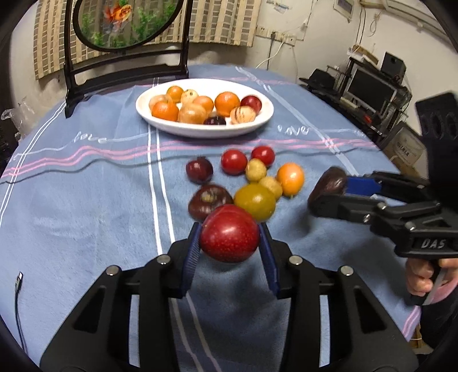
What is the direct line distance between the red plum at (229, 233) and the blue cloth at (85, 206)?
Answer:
16.6 centimeters
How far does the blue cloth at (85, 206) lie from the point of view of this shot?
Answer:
14.5 centimeters
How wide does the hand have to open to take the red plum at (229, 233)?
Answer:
3.6 centimeters
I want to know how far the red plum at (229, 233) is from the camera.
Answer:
9.4 centimeters
